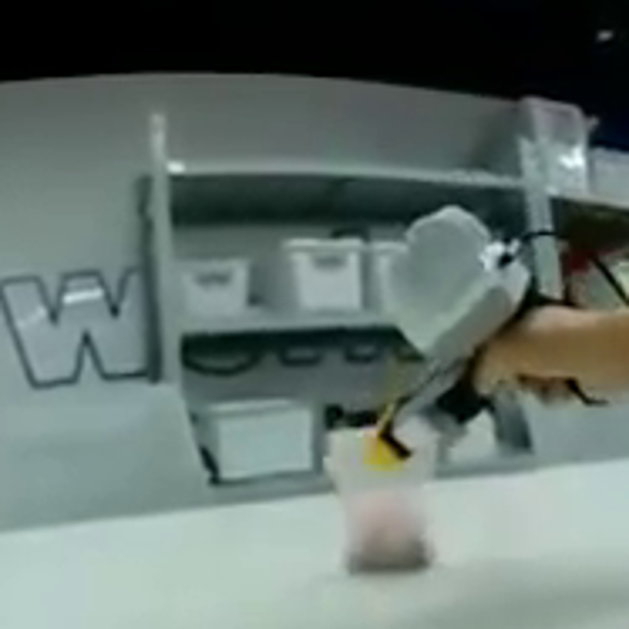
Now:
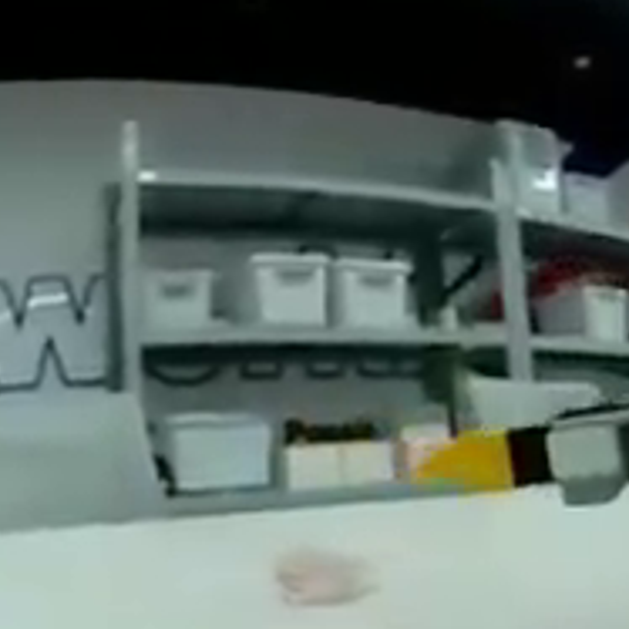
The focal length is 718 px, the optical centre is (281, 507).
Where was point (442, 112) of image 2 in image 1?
[468, 93]
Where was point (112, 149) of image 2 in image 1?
[141, 142]
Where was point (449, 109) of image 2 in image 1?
[474, 89]
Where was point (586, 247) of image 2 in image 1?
[618, 222]
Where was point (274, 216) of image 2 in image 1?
[307, 203]
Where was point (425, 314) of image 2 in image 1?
hidden
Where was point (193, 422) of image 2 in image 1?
[235, 410]
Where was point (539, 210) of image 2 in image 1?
[568, 187]
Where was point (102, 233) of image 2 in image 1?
[134, 226]
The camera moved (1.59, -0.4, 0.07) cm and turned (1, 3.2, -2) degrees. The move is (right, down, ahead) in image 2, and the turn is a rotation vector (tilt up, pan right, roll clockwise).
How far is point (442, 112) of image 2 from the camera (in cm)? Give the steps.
In image 1: (468, 93)
Lens distortion: too large to triangulate
Depth ≈ 344.4 cm
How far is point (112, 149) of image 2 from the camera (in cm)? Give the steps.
In image 1: (141, 142)
Lens distortion: too large to triangulate
Depth ≈ 283.3 cm
